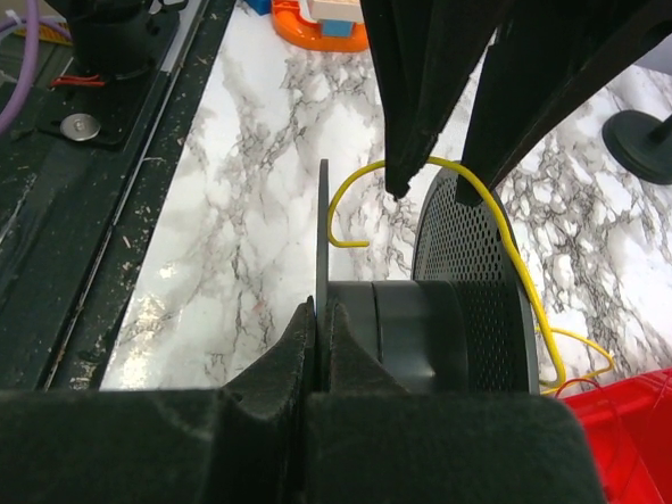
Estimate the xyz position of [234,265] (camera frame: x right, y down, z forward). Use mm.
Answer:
(-79, 11, 351)

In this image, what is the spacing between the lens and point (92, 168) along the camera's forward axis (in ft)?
1.21

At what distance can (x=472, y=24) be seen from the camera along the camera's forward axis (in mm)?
106

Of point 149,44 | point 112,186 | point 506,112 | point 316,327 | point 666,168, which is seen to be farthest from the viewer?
point 666,168

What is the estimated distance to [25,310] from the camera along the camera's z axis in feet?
1.00

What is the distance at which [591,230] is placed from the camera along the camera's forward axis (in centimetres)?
45.5

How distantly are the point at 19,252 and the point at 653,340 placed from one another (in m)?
0.53

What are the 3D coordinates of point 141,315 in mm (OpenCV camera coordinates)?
(-138, 45, 317)

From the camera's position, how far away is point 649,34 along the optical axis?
0.11m

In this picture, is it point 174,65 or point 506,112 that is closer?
point 506,112

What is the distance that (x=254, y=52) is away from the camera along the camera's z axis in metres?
0.48

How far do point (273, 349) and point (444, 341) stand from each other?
10.2 cm

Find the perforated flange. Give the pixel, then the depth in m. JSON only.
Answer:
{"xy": [475, 266], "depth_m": 0.173}

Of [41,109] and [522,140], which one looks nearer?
[522,140]

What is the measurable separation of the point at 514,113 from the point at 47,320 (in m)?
0.32

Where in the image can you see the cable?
(516, 255)

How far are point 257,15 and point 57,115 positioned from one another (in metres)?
0.25

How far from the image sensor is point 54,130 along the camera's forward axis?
37.1cm

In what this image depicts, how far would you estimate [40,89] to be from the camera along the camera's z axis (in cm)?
39.3
